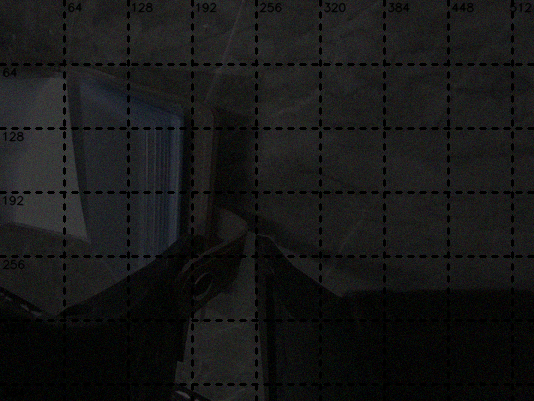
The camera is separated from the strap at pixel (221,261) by 13.1 centimetres.
